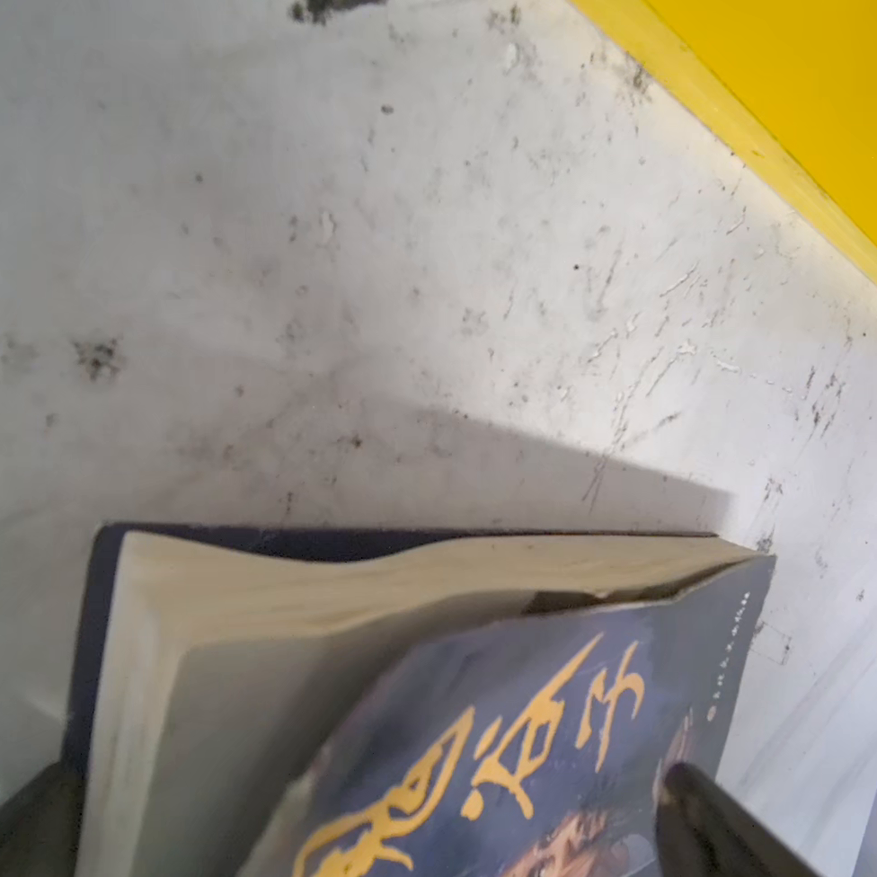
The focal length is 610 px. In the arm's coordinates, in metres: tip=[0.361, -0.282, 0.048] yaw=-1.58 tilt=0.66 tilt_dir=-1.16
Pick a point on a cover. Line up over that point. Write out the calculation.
Cover: pixel (454, 870)
Going straight down, the gripper lands at: (277, 705)
Error right in the image ≈ 0.022 m
Error up in the image ≈ -0.027 m
Image right, in the arm's axes = (cos(yaw), sin(yaw)) = (cos(-1.58), sin(-1.58)) = (-0.009, -1.000)
Image up, in the arm's axes = (-sin(yaw), cos(yaw)) = (1.000, -0.009)
Move = error right × image right + error up × image up = 0.022 × (-0.009, -1.000) + (-0.027) × (1.000, -0.009) = (-0.027, -0.022) m
Target = tip + move = (0.361, -0.282) + (-0.027, -0.022) = (0.334, -0.304) m
Length of the move = √((-0.027)² + (-0.022)²) = 0.035 m
Lined up before the move (within 0.02 m)? 0.035 ≥ 0.02, so no
